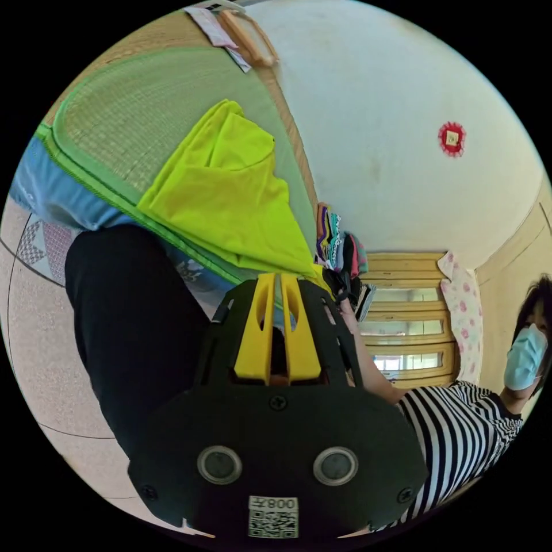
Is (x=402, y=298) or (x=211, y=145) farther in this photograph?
(x=402, y=298)

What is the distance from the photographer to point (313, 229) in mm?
1335

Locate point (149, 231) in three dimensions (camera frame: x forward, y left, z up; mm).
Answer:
(186, 189, 74)

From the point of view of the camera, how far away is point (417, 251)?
185.5 centimetres

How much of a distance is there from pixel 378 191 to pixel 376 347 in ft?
5.906

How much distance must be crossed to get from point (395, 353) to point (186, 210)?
7.820 feet

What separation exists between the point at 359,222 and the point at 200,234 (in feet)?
6.215

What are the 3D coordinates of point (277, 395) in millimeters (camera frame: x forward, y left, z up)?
(50, 1, -40)

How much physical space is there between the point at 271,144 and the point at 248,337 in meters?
0.556

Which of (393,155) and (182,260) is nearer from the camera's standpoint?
(182,260)

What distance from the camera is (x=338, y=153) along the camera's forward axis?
1001 millimetres

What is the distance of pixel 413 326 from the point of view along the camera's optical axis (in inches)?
64.55

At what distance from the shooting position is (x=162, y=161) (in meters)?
0.177

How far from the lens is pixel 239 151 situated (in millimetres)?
315

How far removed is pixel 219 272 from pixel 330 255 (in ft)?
4.515

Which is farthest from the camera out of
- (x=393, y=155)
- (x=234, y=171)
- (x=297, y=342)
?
(x=393, y=155)

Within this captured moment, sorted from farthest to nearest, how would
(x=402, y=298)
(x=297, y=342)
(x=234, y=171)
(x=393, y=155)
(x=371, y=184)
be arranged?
(x=402, y=298), (x=371, y=184), (x=393, y=155), (x=234, y=171), (x=297, y=342)

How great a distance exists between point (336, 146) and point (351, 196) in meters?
0.549

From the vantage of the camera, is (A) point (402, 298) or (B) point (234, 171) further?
(A) point (402, 298)

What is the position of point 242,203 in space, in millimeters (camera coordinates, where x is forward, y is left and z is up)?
(334, 81, 174)

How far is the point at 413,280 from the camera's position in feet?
5.780

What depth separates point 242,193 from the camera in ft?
1.078

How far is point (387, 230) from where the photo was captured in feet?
5.524
